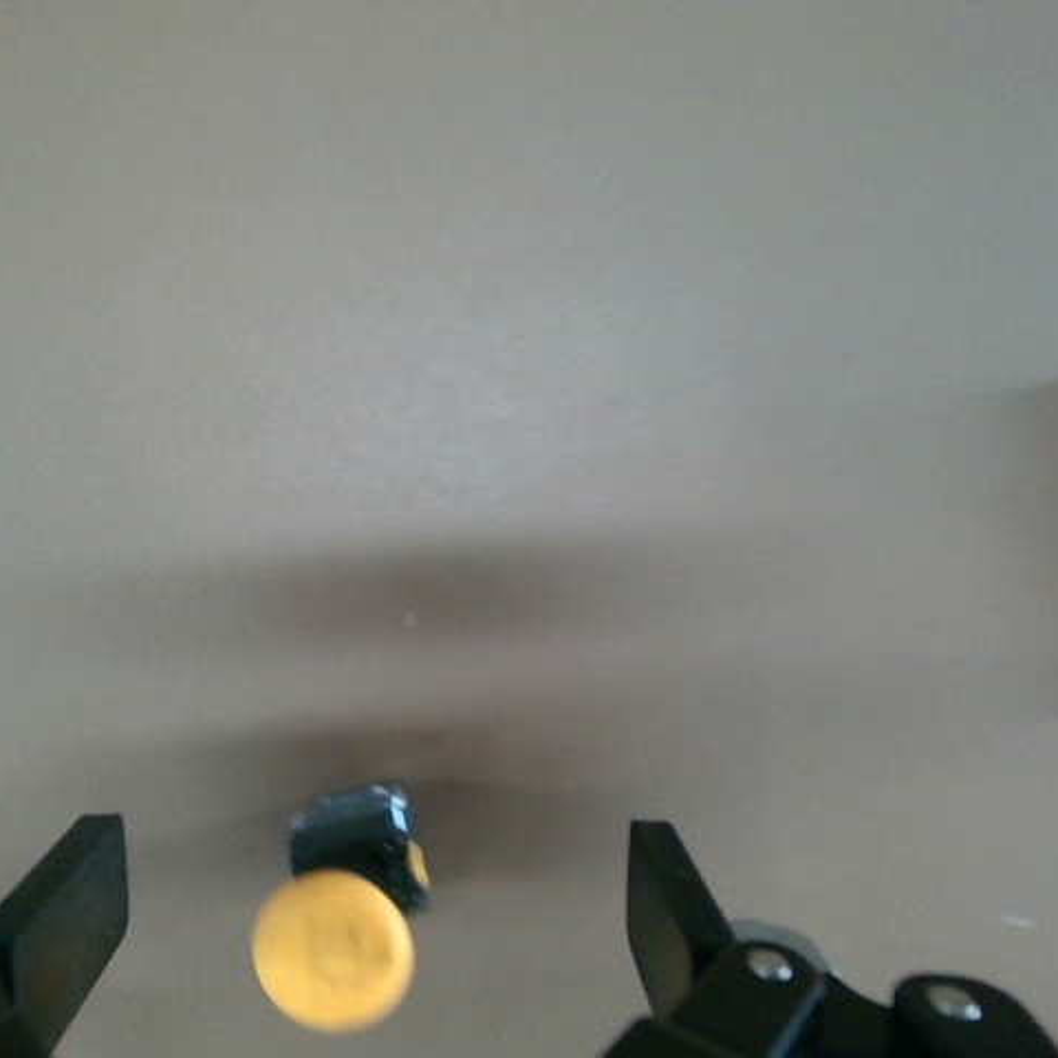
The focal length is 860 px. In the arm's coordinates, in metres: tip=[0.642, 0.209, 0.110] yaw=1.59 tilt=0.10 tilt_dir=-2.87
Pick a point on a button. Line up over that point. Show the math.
Button: pixel (331, 951)
Going straight down, the gripper lands at: (415, 711)
Gap right in the image ≈ -0.018 m
Gap up in the image ≈ -0.043 m
Image right, in the arm's axes = (cos(yaw), sin(yaw)) = (cos(1.59), sin(1.59)) = (-0.019, 1.000)
Image up, in the arm's axes = (-sin(yaw), cos(yaw)) = (-1.000, -0.019)
Move = gap right × image right + gap up × image up = -0.018 × (-0.019, 1.000) + (-0.043) × (-1.000, -0.019) = (0.043, -0.017) m
Goal = tip + move = (0.642, 0.209) + (0.043, -0.017) = (0.685, 0.192) m
Length of the move = √(0.043² + (-0.017)²) = 0.046 m
Lined up already (within 0.02 m)? 0.046 ≥ 0.02, so no
